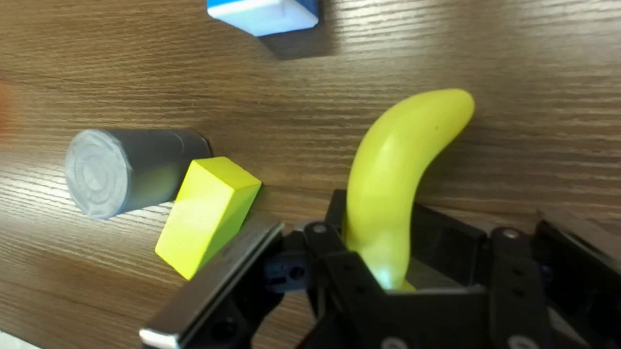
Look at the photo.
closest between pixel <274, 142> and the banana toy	banana toy
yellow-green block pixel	<204, 214>
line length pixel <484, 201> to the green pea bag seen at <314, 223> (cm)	green pea bag not found
